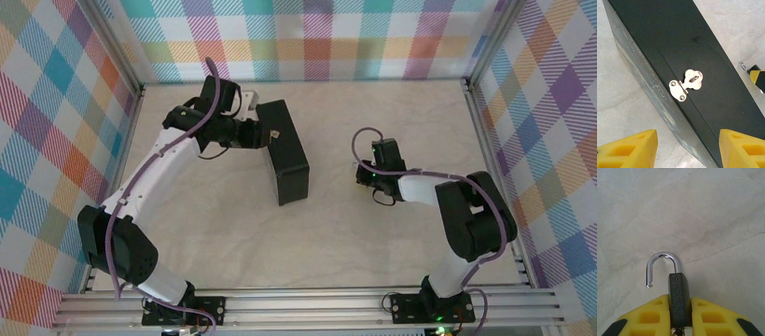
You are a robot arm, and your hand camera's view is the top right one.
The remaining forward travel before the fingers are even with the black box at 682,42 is 0.08 metres.
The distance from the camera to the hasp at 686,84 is 0.14 metres.
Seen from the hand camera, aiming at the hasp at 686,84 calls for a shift up.
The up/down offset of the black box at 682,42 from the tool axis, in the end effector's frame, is 0.05 metres up.
